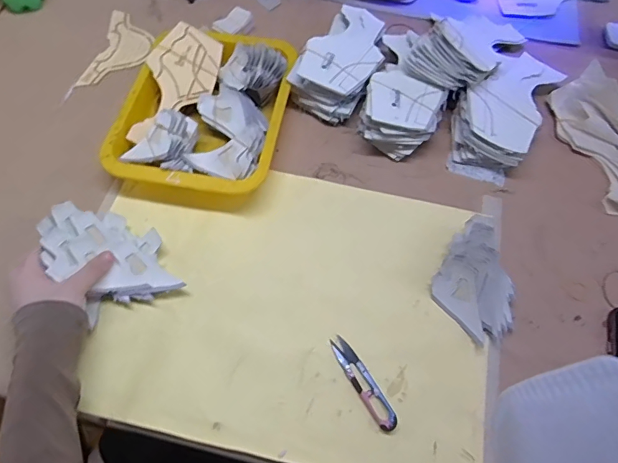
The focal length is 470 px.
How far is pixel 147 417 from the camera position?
429 mm

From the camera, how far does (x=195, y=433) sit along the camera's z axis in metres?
0.427

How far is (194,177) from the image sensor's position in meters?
0.525

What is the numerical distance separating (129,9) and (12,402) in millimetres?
609

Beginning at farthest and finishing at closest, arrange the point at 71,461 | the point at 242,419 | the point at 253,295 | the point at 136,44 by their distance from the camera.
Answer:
the point at 136,44
the point at 253,295
the point at 242,419
the point at 71,461

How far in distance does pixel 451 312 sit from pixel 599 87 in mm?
366

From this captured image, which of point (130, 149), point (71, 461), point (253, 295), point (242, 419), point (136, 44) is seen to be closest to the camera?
point (71, 461)

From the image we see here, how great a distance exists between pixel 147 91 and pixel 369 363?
1.408 ft

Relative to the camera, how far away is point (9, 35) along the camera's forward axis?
68.2 centimetres

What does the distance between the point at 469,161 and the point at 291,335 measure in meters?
0.309

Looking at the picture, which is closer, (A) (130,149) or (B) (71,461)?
(B) (71,461)

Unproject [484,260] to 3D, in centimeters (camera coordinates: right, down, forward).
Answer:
(18.1, 3.0, 48.0)

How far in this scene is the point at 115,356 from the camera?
0.459m

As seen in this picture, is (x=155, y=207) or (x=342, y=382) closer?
(x=342, y=382)

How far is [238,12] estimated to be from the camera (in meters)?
0.707

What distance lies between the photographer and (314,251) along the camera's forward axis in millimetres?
523

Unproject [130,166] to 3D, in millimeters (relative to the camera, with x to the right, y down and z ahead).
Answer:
(-205, -75, 536)

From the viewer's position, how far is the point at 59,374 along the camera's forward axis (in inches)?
15.31

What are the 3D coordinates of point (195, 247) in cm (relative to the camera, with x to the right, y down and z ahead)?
(-12.8, 1.8, 52.6)

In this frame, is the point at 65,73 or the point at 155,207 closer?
the point at 155,207

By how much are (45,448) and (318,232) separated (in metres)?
0.323

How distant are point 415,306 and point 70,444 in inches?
13.48

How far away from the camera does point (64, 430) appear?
37.6 cm
